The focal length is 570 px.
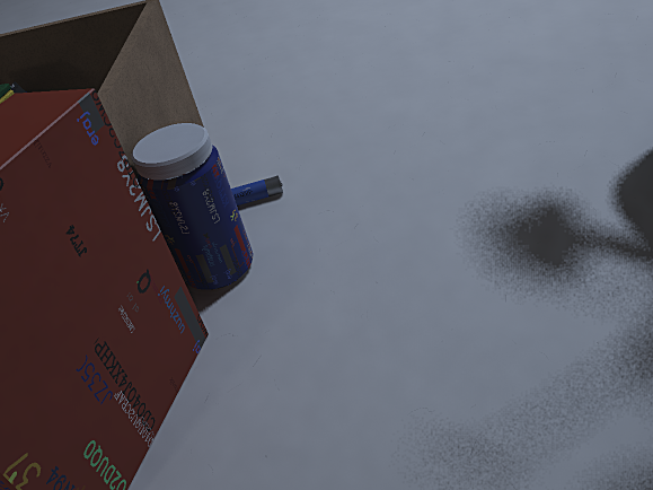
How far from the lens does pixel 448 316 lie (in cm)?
41.9

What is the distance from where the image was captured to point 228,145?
2.199ft

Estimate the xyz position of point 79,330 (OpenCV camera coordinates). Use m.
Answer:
(-0.136, 0.047, 0.311)

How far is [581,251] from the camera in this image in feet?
1.457

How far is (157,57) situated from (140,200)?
26.1 cm

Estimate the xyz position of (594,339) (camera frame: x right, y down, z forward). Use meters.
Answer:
(0.175, 0.061, 0.384)

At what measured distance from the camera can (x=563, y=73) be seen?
652 millimetres

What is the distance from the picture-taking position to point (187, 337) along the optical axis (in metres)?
0.418

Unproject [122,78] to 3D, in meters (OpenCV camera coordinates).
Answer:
(-0.165, -0.135, 0.446)

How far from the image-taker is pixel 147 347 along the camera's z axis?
14.61 inches

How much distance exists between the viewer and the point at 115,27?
0.603m

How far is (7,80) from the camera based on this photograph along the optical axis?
63.1 centimetres

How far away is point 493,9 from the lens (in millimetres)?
832
